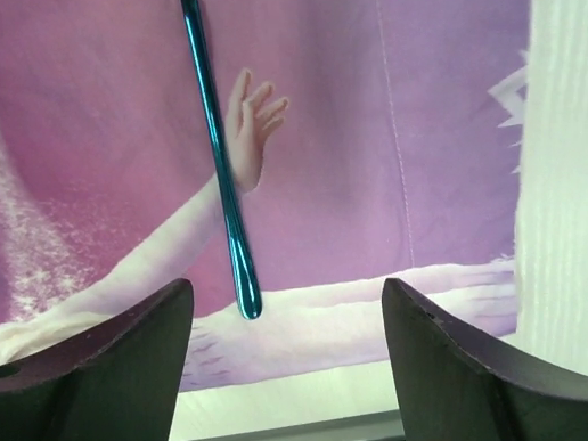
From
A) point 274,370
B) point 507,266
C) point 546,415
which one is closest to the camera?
point 546,415

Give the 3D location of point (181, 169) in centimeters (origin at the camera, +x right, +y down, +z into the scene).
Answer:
(-4.2, -1.9, 16.8)

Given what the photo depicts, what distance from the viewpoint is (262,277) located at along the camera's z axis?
0.664 feet

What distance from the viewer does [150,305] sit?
0.114 m

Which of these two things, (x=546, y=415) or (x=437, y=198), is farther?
(x=437, y=198)

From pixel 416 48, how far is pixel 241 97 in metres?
0.059

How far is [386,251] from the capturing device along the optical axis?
19.4 cm

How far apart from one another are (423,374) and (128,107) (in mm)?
124

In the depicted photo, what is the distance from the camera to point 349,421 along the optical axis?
29.3 cm

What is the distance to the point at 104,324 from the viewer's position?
10.2cm

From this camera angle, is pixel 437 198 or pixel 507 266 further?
pixel 507 266

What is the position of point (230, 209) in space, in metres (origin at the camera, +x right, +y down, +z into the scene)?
(-0.025, -0.005, 0.179)

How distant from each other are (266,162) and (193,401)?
17.1cm

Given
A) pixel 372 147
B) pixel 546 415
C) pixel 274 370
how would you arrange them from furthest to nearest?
1. pixel 274 370
2. pixel 372 147
3. pixel 546 415

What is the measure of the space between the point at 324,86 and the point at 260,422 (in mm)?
224

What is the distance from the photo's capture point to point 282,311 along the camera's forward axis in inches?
8.52

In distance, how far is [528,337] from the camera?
0.783ft

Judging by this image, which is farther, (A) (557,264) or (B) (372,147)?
(A) (557,264)

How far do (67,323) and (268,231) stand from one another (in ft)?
0.369

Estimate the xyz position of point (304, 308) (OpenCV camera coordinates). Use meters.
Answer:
(0.005, 0.042, 0.215)

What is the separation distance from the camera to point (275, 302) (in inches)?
8.36

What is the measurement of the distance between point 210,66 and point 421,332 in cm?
10.3

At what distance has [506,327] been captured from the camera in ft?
0.731
